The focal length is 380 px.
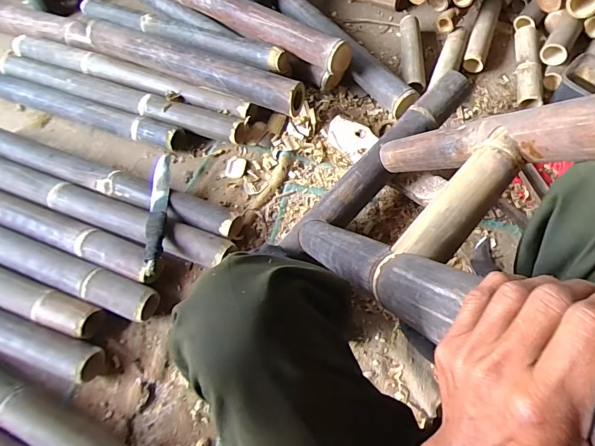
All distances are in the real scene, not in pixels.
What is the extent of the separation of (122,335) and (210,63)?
565mm

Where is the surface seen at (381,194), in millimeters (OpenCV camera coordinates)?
(180, -62, 797)

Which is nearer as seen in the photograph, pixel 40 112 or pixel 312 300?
pixel 312 300

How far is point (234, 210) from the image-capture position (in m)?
0.807

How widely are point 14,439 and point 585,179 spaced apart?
2.784 feet

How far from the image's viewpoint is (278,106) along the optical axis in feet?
2.631

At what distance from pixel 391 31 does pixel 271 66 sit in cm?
38.3

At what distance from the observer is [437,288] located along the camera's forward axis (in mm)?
294

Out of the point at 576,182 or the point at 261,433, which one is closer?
the point at 261,433

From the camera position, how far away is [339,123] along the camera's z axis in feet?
2.699

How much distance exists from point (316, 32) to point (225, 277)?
0.719m

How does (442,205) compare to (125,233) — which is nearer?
(442,205)

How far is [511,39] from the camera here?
0.928m

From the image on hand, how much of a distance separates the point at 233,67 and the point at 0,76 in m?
0.572

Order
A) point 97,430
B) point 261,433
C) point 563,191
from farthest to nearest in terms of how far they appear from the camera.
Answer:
point 97,430
point 563,191
point 261,433

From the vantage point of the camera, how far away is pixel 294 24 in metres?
0.840

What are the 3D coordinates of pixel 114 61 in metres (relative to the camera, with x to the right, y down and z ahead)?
(-0.431, -0.389, 0.944)

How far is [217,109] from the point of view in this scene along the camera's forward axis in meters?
0.892

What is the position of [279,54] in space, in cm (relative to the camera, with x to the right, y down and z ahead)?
(-3.9, -38.3, 85.2)

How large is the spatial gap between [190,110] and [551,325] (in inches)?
32.97

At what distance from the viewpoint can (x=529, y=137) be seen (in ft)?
1.214

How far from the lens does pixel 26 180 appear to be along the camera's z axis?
86.1cm

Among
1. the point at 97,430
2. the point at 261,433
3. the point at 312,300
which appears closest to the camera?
the point at 261,433
